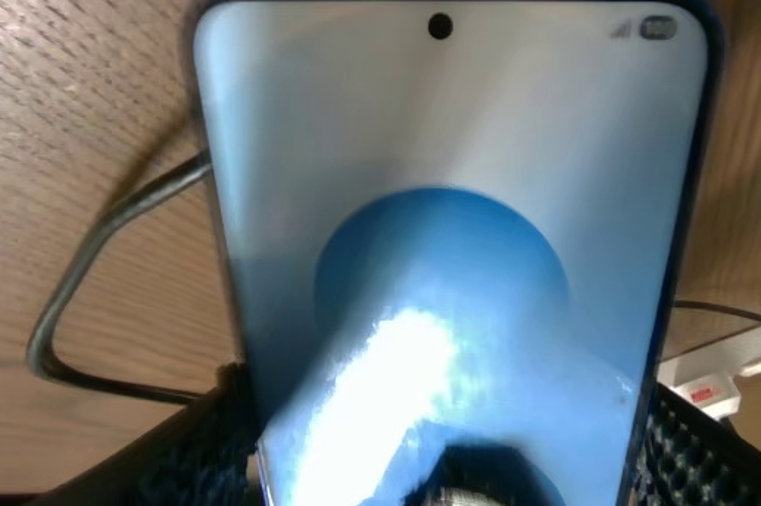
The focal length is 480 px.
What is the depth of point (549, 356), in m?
0.081
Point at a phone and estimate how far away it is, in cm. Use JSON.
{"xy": [457, 128], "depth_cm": 6.6}
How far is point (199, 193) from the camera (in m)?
0.129
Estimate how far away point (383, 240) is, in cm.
7.3
